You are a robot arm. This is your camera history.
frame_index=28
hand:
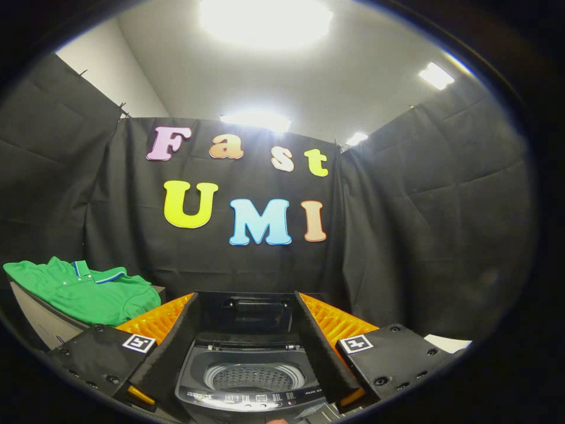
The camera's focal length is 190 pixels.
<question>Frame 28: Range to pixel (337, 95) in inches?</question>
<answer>83.1 inches</answer>
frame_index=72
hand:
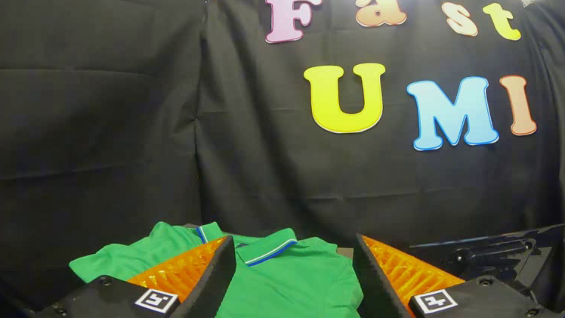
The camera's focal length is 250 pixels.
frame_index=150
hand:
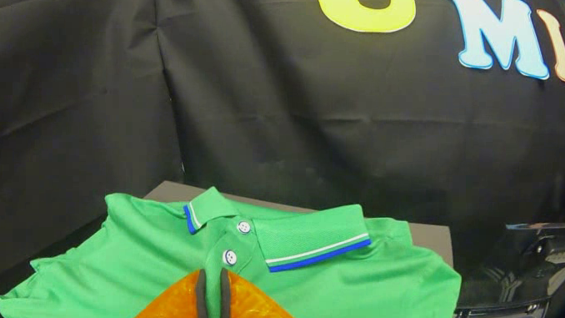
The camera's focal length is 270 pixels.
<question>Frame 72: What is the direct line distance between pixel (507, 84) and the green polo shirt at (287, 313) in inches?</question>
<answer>46.9 inches</answer>
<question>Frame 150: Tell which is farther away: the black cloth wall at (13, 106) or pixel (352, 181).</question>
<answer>pixel (352, 181)</answer>
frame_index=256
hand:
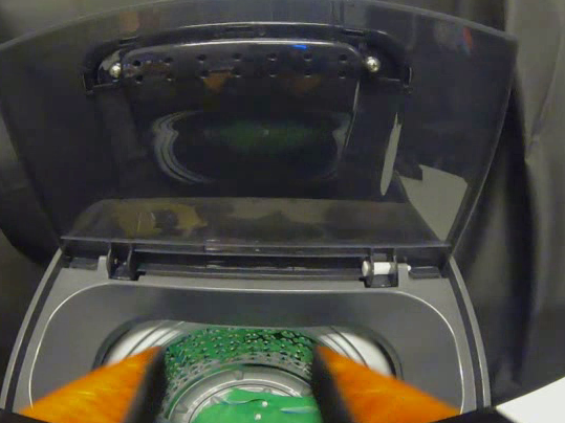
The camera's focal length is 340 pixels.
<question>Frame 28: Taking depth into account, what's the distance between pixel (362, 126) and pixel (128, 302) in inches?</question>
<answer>138.6 inches</answer>
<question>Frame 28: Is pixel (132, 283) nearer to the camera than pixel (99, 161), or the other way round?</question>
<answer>pixel (132, 283)</answer>
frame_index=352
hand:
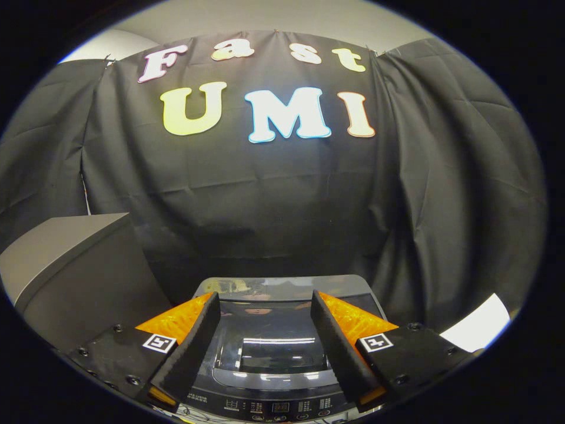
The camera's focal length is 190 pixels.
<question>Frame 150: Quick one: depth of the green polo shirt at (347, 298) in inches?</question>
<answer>6.8 inches</answer>
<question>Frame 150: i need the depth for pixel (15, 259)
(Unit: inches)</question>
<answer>14.9 inches</answer>
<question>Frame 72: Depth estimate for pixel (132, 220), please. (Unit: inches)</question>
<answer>28.8 inches</answer>
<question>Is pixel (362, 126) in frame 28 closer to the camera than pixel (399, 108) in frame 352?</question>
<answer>no</answer>
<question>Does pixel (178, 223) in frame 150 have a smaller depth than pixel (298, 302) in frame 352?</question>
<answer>yes</answer>
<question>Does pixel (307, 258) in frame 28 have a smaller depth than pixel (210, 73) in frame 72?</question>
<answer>no</answer>
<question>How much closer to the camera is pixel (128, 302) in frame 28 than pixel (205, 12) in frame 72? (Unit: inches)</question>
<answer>30.8 inches</answer>
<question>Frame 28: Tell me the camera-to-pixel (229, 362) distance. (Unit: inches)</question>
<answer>14.6 inches</answer>
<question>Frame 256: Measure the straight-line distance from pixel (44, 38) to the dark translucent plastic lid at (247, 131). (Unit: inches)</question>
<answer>6.2 inches</answer>
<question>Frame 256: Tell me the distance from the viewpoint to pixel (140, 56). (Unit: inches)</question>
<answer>6.6 inches</answer>
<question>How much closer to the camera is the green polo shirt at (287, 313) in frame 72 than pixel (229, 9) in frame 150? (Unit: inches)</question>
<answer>18.5 inches</answer>
